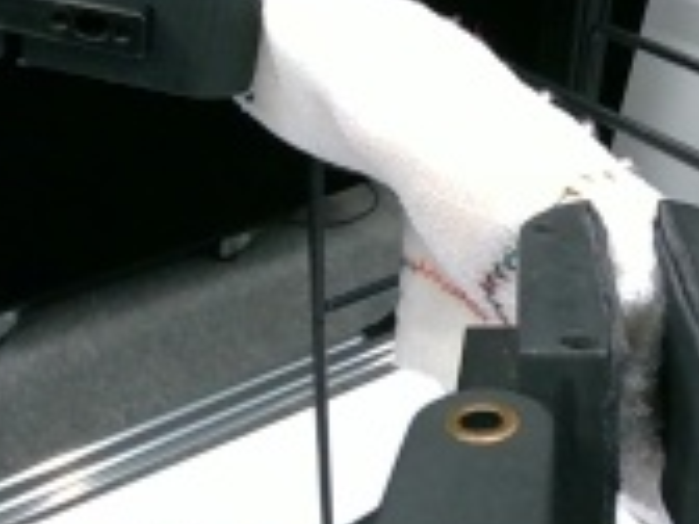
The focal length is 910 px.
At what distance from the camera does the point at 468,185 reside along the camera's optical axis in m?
0.12

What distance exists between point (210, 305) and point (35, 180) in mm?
376

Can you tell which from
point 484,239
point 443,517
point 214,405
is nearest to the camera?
point 443,517

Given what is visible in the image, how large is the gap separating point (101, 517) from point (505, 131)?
39.7cm

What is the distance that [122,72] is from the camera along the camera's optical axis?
0.17 m

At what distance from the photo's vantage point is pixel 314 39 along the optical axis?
6.46 inches

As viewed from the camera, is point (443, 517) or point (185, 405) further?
point (185, 405)

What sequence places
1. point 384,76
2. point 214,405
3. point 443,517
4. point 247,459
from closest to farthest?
point 443,517 → point 384,76 → point 247,459 → point 214,405

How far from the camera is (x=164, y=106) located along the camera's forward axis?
1529mm

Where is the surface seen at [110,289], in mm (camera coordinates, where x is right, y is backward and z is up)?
(-416, -1761, -46)

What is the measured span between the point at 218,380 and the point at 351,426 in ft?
3.51

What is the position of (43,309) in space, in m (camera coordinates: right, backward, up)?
(-0.509, -1.703, -0.079)

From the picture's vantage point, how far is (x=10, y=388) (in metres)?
1.54

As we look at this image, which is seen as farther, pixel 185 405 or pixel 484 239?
pixel 185 405

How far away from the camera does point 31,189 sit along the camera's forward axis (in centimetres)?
150.1

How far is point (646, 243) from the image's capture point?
100 mm

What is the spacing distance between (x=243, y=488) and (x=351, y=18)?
14.01 inches

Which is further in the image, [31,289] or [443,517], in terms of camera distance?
[31,289]

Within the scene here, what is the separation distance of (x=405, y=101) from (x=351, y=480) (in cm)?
35.6

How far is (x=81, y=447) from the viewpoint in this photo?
142.5 cm

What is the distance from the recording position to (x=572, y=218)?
100 mm

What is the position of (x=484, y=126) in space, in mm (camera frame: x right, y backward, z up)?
(19, -127, 19)

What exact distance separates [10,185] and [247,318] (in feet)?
1.45
